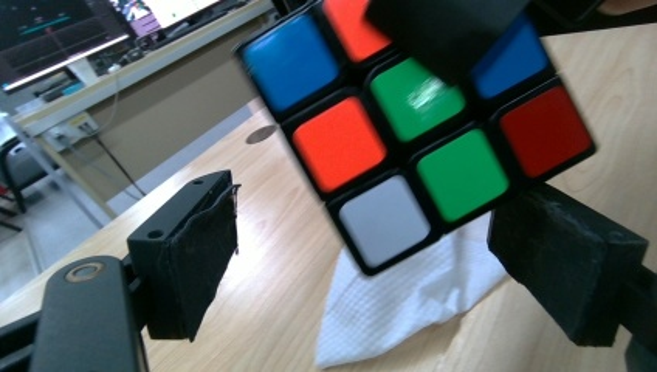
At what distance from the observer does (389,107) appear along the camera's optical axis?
0.193ft

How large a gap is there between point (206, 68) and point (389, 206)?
1.760 m

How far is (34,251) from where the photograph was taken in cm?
214.1

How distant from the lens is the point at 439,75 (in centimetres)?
5.7

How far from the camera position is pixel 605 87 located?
0.294m

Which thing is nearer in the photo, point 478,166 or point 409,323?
point 478,166

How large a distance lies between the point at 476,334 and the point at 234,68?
1.783 metres

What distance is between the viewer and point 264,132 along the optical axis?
0.498 metres

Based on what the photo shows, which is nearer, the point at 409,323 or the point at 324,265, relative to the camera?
the point at 409,323

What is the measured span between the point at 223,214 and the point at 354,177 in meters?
0.054

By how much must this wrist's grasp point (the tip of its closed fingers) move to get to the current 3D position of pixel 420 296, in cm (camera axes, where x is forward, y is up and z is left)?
(8.7, -6.3, -4.5)

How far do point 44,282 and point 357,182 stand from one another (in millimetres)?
474

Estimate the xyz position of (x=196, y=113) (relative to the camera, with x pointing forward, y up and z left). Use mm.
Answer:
(1613, 347, 635)

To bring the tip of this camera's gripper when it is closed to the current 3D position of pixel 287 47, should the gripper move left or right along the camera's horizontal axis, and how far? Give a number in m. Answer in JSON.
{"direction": "left", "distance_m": 0.017}

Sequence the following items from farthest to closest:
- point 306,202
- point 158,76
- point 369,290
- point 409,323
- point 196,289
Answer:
1. point 158,76
2. point 306,202
3. point 369,290
4. point 409,323
5. point 196,289

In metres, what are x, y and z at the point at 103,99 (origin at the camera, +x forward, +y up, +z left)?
(1.337, 0.345, 0.902)

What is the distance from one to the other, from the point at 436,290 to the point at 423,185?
0.158m

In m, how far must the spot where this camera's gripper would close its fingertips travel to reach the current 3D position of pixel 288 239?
0.185

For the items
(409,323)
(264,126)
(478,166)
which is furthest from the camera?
(264,126)

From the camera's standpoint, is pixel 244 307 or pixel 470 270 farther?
pixel 244 307

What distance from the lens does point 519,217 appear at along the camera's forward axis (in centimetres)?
9.0

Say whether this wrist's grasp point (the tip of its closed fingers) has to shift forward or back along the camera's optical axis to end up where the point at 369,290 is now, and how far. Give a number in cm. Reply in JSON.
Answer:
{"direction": "forward", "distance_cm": 9.8}

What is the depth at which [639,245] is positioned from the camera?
2.58 inches

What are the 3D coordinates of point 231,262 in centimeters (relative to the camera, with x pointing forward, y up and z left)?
(28.9, -6.6, 8.3)

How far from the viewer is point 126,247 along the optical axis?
37.7 centimetres

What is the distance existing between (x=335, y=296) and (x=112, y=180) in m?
1.515

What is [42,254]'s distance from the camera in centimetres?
207.3
